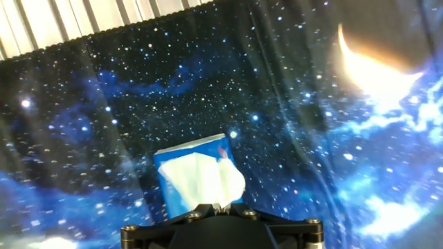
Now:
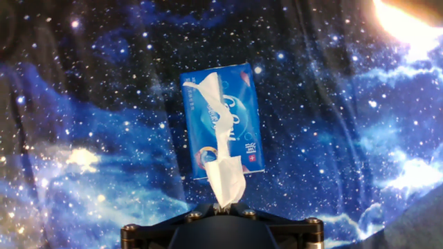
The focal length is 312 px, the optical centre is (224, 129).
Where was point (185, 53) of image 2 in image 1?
[155, 124]
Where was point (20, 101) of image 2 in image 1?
out of view
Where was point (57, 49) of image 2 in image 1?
[9, 134]
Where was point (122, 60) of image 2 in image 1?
[85, 139]
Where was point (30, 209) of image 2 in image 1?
out of view
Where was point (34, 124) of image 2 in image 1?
out of view
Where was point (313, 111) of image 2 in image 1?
[292, 169]
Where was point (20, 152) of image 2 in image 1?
out of view
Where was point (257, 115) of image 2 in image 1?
hidden
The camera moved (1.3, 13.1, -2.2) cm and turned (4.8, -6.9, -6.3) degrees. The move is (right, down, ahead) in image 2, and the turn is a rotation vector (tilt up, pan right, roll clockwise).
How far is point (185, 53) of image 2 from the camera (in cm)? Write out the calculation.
Same point in image 1: (155, 124)
Lens distortion: small
Without the rotation = (155, 124) rotated by (-4.8, 6.9, 6.3) degrees = (193, 145)
Shift in y = 145 - 53 = 92 px
Pixels from centre = 145 - 129 = 16 px
Depth = (focal length * move down - pixels from centre * move ahead) / shift = (312 * 13.1 - 16 * (-2.2)) / 92 = (4087.2 - (-35.2)) / 92 = 4122.4 / 92 = 44.8 cm
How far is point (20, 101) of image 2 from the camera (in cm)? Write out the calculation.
Same point in image 1: out of view, so can't triangulate
Estimated depth ≈ 46.2 cm
